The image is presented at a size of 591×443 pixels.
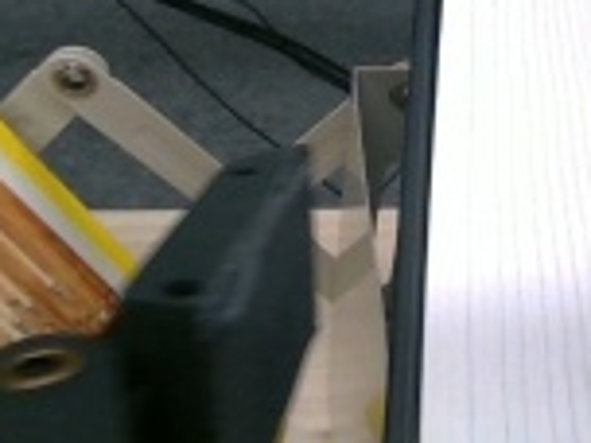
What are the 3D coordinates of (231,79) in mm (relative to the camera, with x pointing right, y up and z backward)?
(-99, 232, -1414)

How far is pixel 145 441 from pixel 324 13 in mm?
1530

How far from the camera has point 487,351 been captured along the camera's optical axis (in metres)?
0.09

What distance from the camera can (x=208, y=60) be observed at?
1.45 m

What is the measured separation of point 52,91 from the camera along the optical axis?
0.20 m

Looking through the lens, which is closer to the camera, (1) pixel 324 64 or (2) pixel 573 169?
(2) pixel 573 169

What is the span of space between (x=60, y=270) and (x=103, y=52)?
4.235 ft

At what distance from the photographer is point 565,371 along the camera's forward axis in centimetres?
8.5

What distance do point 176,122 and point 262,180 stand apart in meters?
1.27

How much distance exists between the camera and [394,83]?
19.6cm

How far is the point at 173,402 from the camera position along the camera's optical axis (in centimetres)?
7.5

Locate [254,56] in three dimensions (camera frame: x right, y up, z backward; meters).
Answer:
(-0.064, 0.280, -1.459)

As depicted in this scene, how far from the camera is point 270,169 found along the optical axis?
0.317ft

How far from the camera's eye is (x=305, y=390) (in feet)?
1.04

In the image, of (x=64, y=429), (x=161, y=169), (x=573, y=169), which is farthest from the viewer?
(x=161, y=169)

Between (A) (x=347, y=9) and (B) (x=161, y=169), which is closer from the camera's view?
(B) (x=161, y=169)

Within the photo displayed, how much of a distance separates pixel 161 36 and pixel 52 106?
132.1 cm

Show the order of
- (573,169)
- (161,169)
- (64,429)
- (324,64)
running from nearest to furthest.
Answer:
(64,429), (573,169), (161,169), (324,64)

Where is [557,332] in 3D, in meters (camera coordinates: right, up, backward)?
(0.028, -0.012, -0.088)

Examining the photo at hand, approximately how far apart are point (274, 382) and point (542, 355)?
2.8 centimetres

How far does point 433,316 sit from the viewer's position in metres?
0.09

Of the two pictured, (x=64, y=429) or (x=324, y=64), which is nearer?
(x=64, y=429)
